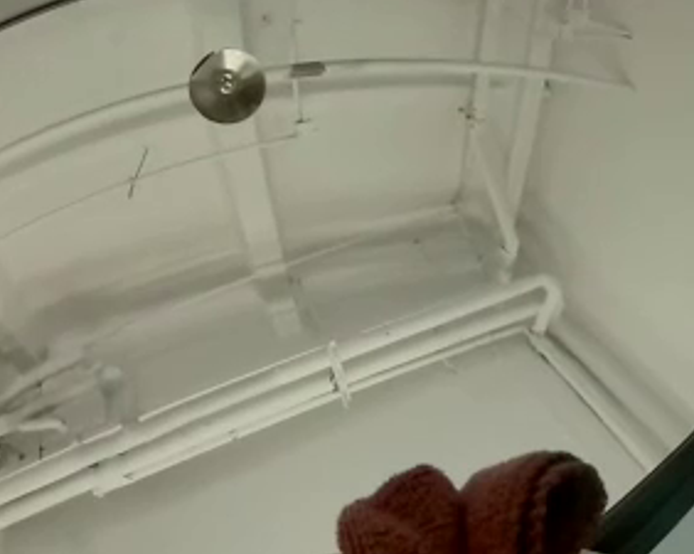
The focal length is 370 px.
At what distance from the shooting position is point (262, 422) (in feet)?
5.183

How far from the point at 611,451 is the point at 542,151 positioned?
1.924 m

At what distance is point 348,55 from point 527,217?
161.0 centimetres

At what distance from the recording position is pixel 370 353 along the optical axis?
169.1cm

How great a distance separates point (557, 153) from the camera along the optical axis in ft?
6.907

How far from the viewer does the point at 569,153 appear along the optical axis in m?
2.008

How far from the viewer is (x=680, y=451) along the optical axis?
3.92 inches

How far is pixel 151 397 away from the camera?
1993 millimetres

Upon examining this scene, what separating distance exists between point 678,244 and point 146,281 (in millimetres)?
2834

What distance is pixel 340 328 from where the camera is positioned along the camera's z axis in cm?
227.7

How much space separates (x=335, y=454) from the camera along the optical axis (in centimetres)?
167.5

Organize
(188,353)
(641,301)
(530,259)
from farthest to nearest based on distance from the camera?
(530,259) → (188,353) → (641,301)

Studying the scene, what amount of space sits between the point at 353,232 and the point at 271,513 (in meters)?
1.620

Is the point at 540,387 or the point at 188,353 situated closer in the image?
the point at 540,387

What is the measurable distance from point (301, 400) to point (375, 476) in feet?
1.620

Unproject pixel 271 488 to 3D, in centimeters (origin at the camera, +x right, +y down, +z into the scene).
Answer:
(-39.1, 95.3, 158.4)

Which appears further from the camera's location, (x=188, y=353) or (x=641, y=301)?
(x=188, y=353)

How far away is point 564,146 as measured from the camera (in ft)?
6.662

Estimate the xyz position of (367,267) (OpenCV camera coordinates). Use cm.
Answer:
(13.5, -6.7, 251.5)

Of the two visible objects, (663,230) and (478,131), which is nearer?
(663,230)

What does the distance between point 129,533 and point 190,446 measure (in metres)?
0.610

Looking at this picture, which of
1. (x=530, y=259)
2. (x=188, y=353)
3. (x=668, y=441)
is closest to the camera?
(x=668, y=441)

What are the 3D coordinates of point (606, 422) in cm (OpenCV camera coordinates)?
(136.8, 74.6, 155.5)
